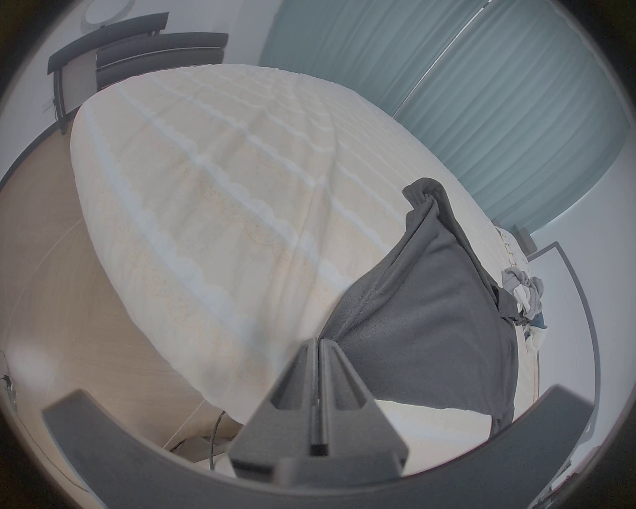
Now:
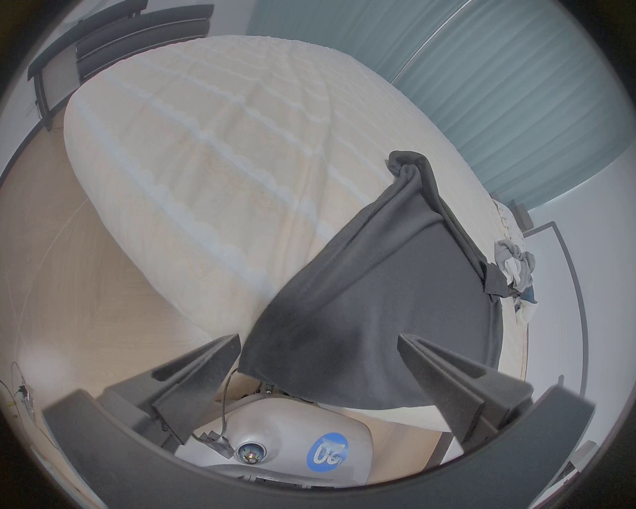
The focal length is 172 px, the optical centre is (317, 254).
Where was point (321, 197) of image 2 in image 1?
[323, 232]
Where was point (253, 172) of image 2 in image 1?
[249, 202]
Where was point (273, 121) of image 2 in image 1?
[275, 149]
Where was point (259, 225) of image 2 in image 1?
[251, 264]
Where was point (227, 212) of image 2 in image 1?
[215, 247]
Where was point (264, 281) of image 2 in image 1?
[253, 332]
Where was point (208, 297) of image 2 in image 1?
[188, 344]
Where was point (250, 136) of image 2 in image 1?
[249, 163]
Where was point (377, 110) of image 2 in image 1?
[380, 142]
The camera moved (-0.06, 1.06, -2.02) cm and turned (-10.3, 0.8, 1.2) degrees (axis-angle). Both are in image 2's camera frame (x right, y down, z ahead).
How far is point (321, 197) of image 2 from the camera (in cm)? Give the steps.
Match in image 1: (323, 232)
Lens distortion: small
With the camera's turn undone = (323, 232) rotated by (10.3, -0.8, -1.2) degrees = (320, 199)
Shift in y = 199 - 197 = 2 px, too small to triangulate
Estimated depth ≈ 17.0 cm
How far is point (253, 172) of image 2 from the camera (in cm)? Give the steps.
Match in image 1: (249, 202)
Lens distortion: too large to triangulate
Estimated depth ≈ 14.6 cm
